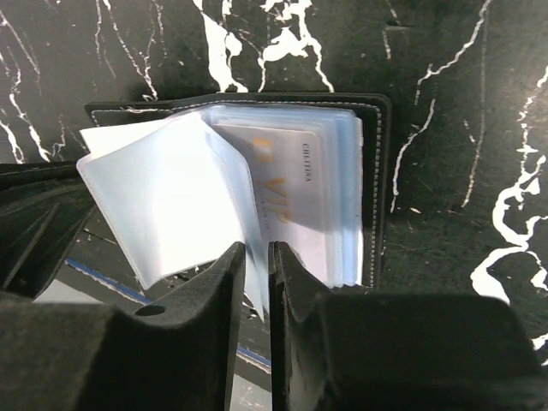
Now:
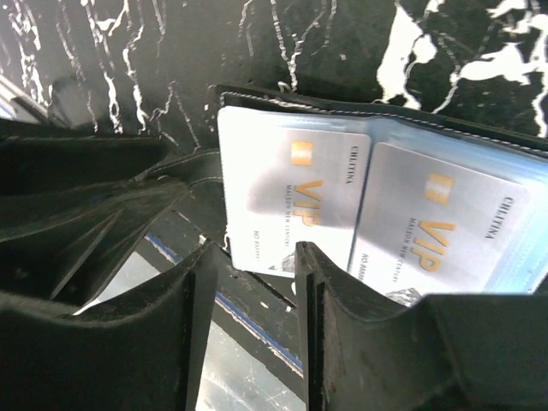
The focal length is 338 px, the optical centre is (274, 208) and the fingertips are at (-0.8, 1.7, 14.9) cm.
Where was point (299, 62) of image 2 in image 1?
[151, 74]
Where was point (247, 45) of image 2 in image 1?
[109, 69]
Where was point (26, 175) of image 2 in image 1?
out of view
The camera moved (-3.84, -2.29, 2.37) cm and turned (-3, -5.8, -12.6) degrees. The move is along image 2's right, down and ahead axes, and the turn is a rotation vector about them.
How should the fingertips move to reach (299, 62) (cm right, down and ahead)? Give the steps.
Same point in image 1: (151, 74)
Lens distortion: small
Without the rotation = (151, 74) rotated by (3, 5.8, 12.6) degrees = (219, 37)
Shift in x = 219 − 299 = -80 px
Pixels from centre = 219 − 274 = -55 px
Depth = (focal length × move right − pixels from centre × move ahead) / shift = (338 × (-3.84) − (-55) × 2.37) / (-80) = (-1297.92 − (-130.35)) / (-80) = -1167.57 / (-80) = 14.6 cm
Right of the camera = (x − centre x) × depth / focal length = (299 − 274) × 14.6 / 338 = 1.1 cm
Down from the camera = (y − centre y) × depth / focal length = (62 − 208) × 14.6 / 338 = -6.3 cm
Offset = (right, down, depth) − fingertips = (1.1, -6.3, 14.6) − (-0.8, 1.7, 14.9) = (1.9, -8.0, -0.3) cm
Is that point where the fingertips would close? no
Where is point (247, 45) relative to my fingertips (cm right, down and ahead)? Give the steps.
Same point in image 1: (109, 69)
Lens distortion: small
Without the rotation = (109, 69) rotated by (3, 5.8, 12.6) degrees = (181, 25)
Shift in x = 181 − 247 = -66 px
Pixels from centre = 181 − 274 = -93 px
Depth = (focal length × move right − pixels from centre × move ahead) / shift = (338 × (-3.84) − (-93) × 2.37) / (-66) = (-1297.92 − (-220.41)) / (-66) = -1077.51 / (-66) = 16.3 cm
Right of the camera = (x − centre x) × depth / focal length = (247 − 274) × 16.3 / 338 = -1.3 cm
Down from the camera = (y − centre y) × depth / focal length = (45 − 208) × 16.3 / 338 = -7.9 cm
Offset = (right, down, depth) − fingertips = (-1.3, -7.9, 16.3) − (-0.8, 1.7, 14.9) = (-0.5, -9.6, 1.4) cm
Is that point where the fingertips would close? no
